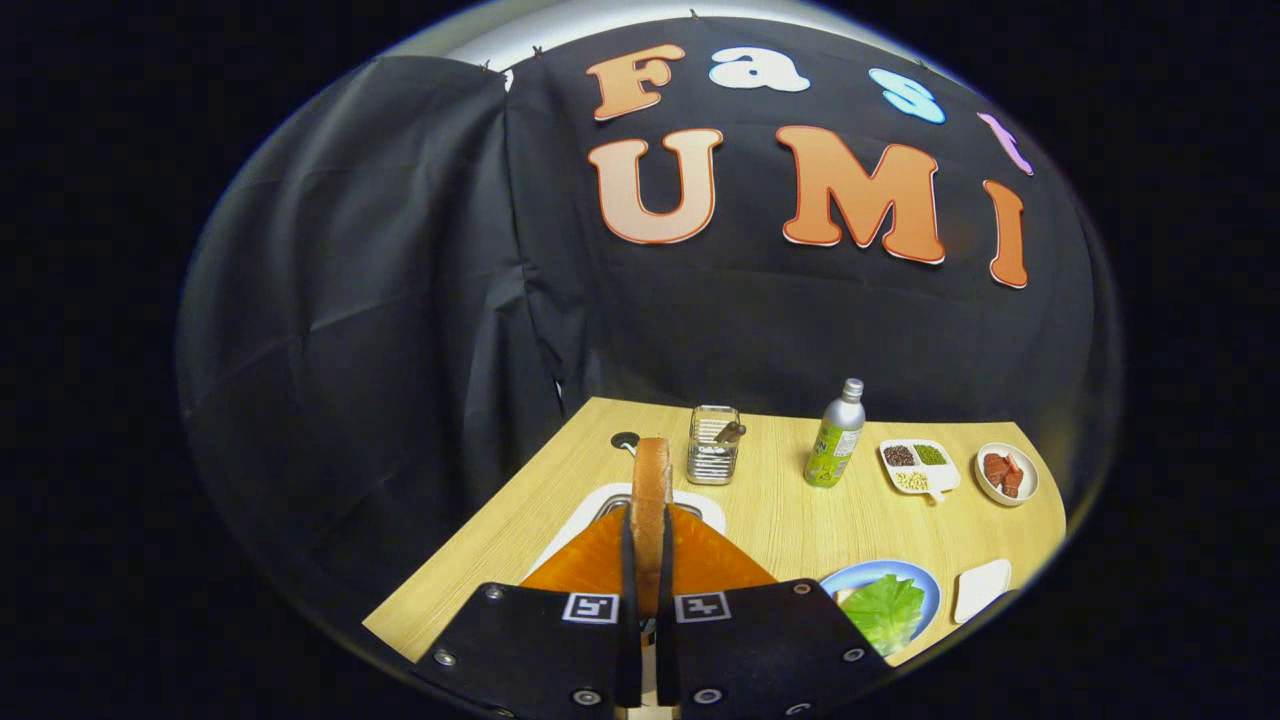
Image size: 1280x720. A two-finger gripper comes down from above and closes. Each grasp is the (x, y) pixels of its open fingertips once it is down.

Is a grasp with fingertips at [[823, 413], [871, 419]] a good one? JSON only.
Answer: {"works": false, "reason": "misses"}

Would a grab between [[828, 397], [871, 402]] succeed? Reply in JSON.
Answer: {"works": true}

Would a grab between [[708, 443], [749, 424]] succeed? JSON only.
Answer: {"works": false, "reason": "slips"}

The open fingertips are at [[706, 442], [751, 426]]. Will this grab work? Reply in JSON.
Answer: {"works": false, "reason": "off_balance"}

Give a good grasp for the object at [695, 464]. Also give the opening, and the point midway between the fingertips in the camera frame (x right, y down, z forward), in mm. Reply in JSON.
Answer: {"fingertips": [[683, 444], [742, 448]], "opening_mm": 90, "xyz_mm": [96, 126, 477]}

